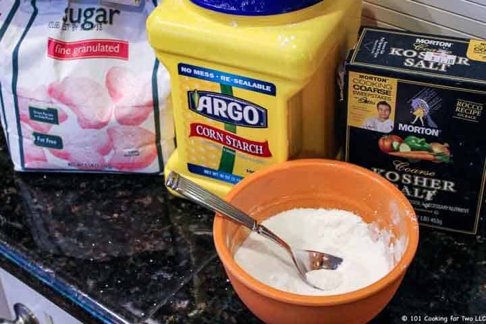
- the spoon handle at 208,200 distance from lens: 0.777 m
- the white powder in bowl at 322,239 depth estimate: 0.811 m
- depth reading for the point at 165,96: 0.874 m
